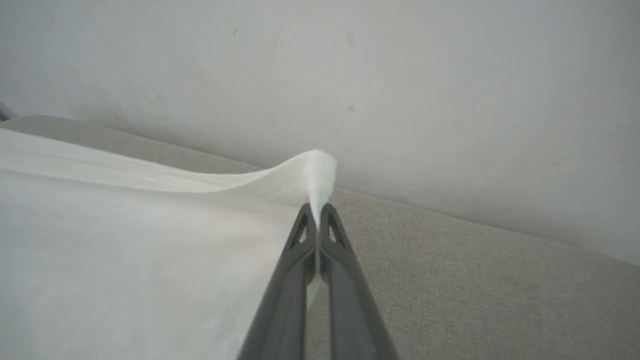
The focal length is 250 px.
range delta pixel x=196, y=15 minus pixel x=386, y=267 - 4.0 centimeters
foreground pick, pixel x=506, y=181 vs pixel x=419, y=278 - pixel x=419, y=278
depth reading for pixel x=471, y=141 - 30.5 centimeters
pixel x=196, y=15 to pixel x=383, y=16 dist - 21.6 centimeters
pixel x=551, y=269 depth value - 25.2 centimeters
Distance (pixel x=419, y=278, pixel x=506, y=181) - 20.8 centimeters
